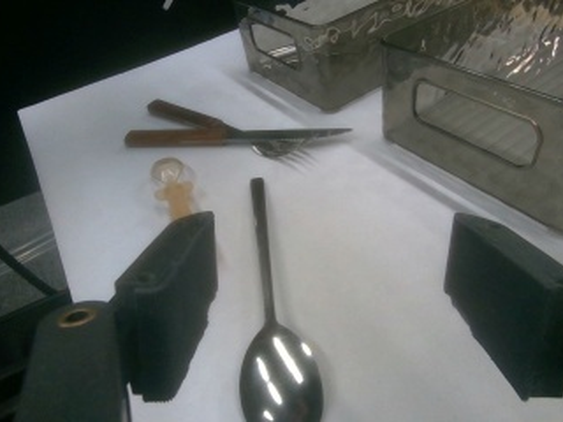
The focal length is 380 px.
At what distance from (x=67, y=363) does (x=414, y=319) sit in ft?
0.555

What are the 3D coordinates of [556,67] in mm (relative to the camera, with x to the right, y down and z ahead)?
(243, -127, 325)

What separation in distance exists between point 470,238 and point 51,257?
4.396ft

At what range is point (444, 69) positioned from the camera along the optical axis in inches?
8.44

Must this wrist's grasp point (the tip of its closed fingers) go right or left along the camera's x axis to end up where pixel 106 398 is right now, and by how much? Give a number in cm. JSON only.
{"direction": "left", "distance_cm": 3.6}

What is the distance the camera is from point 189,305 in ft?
0.264

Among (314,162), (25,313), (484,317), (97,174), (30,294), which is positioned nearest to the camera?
(484,317)

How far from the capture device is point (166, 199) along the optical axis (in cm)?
28.3

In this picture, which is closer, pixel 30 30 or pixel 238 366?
pixel 238 366

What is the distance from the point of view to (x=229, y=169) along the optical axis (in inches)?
12.05

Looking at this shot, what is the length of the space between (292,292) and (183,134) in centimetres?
19.0

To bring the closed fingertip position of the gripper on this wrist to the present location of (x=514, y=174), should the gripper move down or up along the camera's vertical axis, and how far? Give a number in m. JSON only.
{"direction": "up", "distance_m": 0.027}

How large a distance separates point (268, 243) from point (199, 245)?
149 mm

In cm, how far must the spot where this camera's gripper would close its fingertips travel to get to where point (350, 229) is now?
13.1

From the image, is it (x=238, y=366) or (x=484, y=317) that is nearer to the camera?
(x=484, y=317)

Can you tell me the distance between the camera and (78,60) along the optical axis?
111.4 cm

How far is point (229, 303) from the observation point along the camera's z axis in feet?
0.710

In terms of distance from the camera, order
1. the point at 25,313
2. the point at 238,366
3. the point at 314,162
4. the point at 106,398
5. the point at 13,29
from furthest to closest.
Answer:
the point at 13,29 → the point at 25,313 → the point at 314,162 → the point at 238,366 → the point at 106,398

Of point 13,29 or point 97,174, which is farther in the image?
point 13,29

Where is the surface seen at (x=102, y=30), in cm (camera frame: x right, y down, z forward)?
(-50.1, -50.7, 109.0)

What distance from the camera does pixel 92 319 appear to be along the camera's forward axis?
0.065m

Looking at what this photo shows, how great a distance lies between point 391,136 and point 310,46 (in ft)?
0.319

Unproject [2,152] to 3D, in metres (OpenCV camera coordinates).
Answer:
(-0.853, -0.181, 1.198)

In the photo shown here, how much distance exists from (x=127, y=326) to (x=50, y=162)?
352 mm

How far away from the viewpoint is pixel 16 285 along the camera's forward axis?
1.139 metres

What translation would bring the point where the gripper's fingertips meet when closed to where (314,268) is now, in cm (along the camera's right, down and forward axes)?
(0.6, 2.7, 11.1)

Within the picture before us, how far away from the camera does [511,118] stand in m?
0.282
